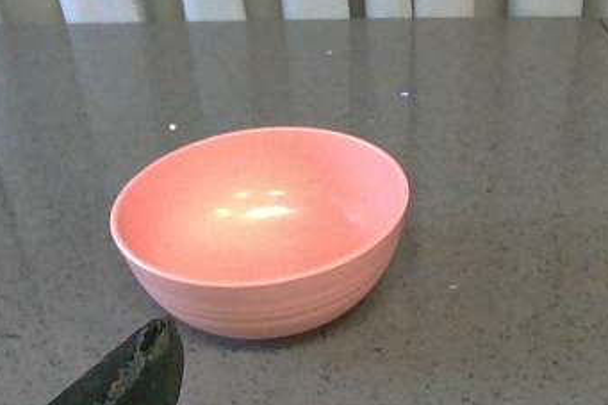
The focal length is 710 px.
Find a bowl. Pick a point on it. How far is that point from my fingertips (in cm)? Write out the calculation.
Where the fingertips would meet: pixel (445, 332), depth ≈ 10.0 cm
Bowl: pixel (255, 231), depth ≈ 39.9 cm
Ahead = object depth - fingertip depth = 39.9 - 10.0 = 29.9 cm
Right of the fingertips ≈ -8.3 cm
Down from the fingertips ≈ 1.0 cm
Total distance = sqrt(ahead^2 + right^2 + down^2) = sqrt(29.9^2 + (-8.3)^2 + 1.0^2) = 31.0 cm
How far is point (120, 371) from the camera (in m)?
0.084
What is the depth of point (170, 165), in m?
0.373
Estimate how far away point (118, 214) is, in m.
0.325
